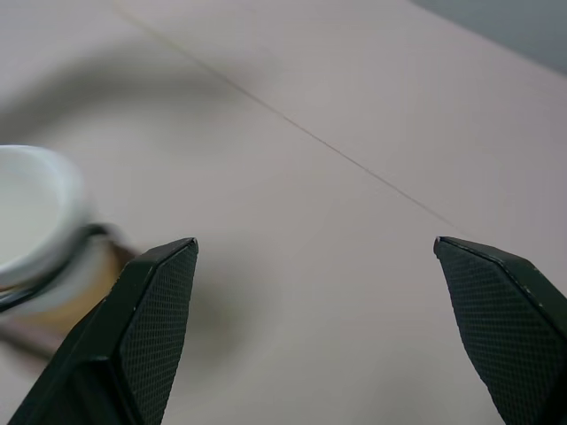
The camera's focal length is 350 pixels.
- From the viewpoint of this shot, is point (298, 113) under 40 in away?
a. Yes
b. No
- a
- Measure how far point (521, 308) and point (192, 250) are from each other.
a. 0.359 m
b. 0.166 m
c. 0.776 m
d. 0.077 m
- d
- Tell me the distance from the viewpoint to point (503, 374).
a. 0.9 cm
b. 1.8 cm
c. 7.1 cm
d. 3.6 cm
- c
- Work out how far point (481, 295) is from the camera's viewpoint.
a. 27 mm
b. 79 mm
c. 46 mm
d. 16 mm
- b
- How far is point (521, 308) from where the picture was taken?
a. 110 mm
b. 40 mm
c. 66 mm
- c
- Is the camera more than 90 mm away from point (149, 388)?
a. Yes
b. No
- b
